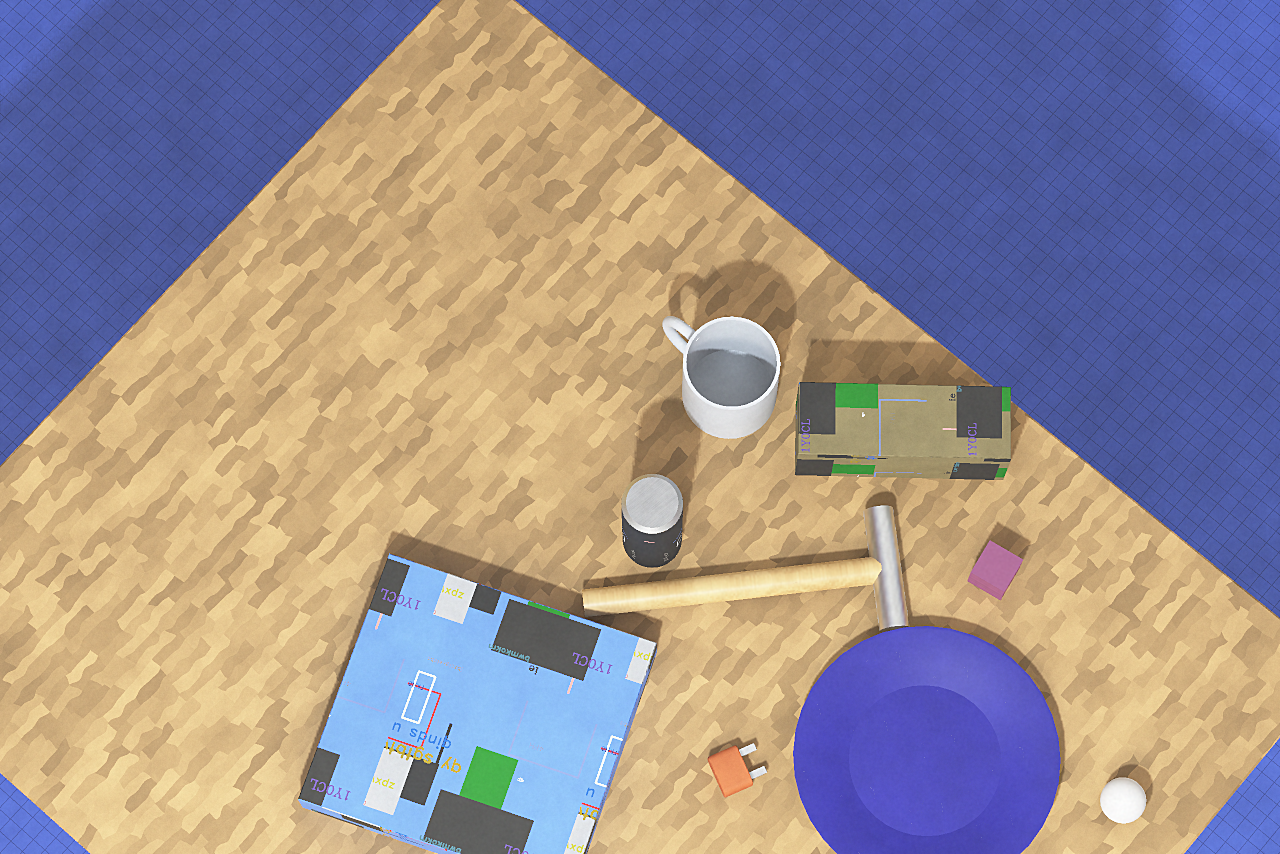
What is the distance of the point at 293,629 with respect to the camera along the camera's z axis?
303.6 centimetres

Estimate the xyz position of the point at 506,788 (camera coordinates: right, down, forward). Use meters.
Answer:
(-0.115, 0.312, 2.953)

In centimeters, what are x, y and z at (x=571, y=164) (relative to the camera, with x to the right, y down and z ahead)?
(-6.3, -24.2, 315.5)

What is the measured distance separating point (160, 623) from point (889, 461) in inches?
26.10

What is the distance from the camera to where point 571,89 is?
3175 mm

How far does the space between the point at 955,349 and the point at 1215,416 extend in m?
0.309

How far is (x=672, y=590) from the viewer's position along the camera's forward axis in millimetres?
3019

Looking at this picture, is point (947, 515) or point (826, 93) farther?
point (826, 93)

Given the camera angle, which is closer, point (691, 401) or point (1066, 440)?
point (691, 401)

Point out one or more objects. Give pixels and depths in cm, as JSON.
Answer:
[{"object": "box", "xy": [476, 719], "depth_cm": 296.9}]

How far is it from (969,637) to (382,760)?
52.6 centimetres

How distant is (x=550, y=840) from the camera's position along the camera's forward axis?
9.647 feet

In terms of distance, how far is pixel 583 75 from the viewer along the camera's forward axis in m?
3.179

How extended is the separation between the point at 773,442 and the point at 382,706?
16.84 inches

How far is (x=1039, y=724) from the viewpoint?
2993 millimetres

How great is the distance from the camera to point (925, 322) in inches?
156.77

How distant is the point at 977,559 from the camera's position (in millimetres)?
3051
